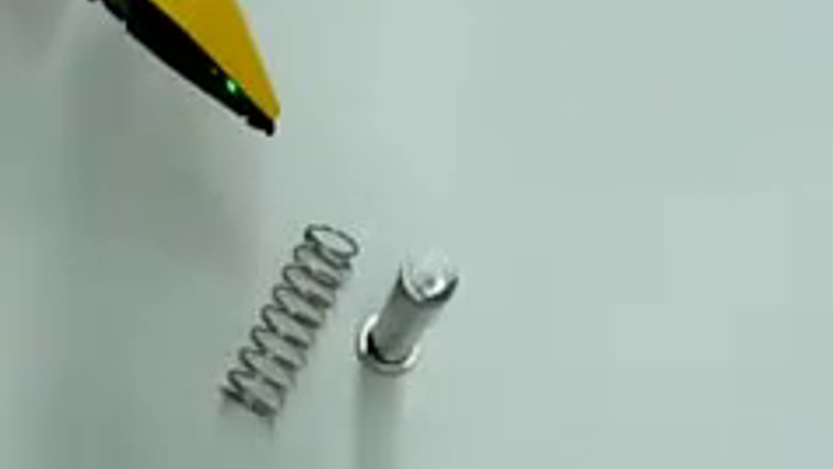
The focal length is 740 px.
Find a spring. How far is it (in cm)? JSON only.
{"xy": [316, 271], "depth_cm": 20.0}
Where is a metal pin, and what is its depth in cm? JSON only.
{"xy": [411, 323], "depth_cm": 16.0}
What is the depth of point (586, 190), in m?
0.227
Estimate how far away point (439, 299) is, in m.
0.145
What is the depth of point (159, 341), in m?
0.188
